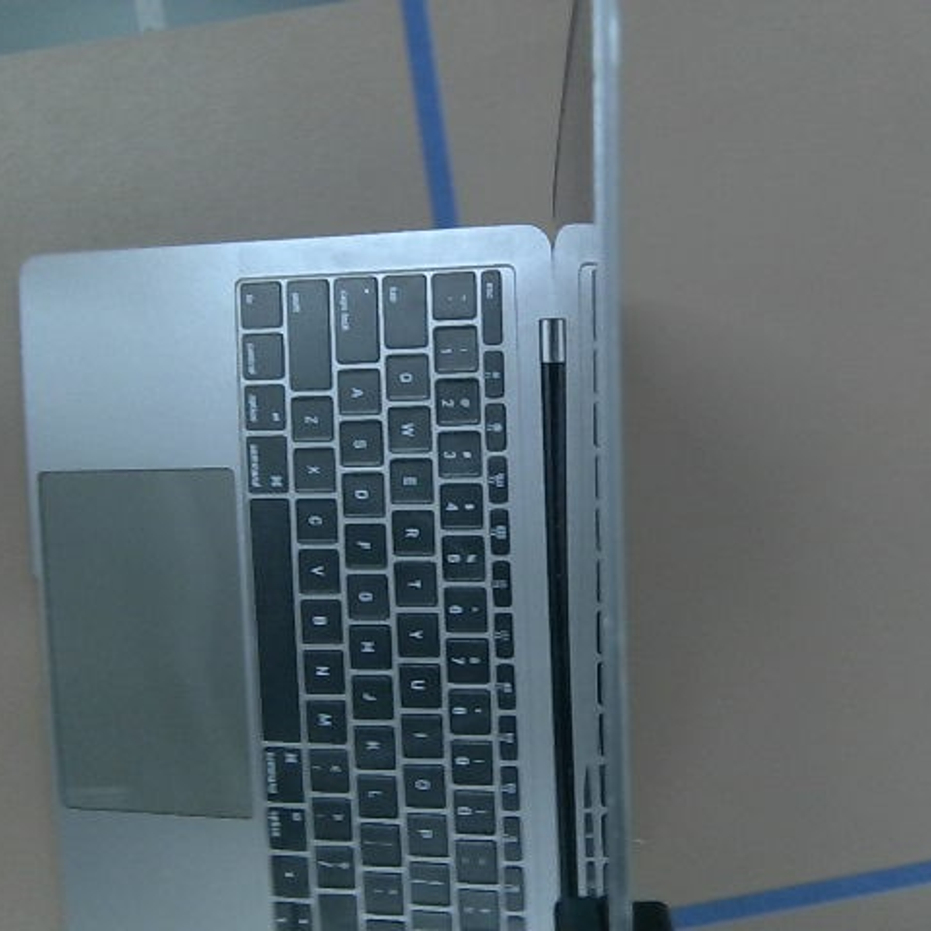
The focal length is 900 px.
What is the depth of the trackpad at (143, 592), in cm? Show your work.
True size ≈ 13.7 cm
Edges: (136, 471), (156, 812)
Size in the image = sqrt((156 - 136)^2 + (812 - 471)^2) = 342 px
Distance = focal length * true size / size in the image = 900 * 13.7 / 342 = 36.1 cm
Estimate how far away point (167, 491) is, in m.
0.350
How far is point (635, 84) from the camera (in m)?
0.374
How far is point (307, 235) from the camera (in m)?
0.368
